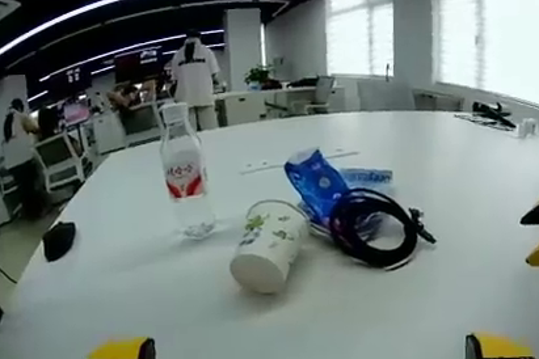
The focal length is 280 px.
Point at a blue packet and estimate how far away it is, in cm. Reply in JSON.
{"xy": [320, 185], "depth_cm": 37.7}
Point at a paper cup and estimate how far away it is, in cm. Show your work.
Pixel: (277, 224)
Opposite edges: (254, 291), (284, 201)
Size in the image = √((284 - 254)² + (291 - 201)²) = 95 px
Real size ≈ 9.8 cm
Depth = focal length × real size / size in the image = 280 × 9.8 / 95 = 28.9 cm
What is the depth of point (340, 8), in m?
3.601
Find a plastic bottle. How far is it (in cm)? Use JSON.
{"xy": [180, 150], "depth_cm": 29.3}
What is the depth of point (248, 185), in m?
0.502
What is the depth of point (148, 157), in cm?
74.3
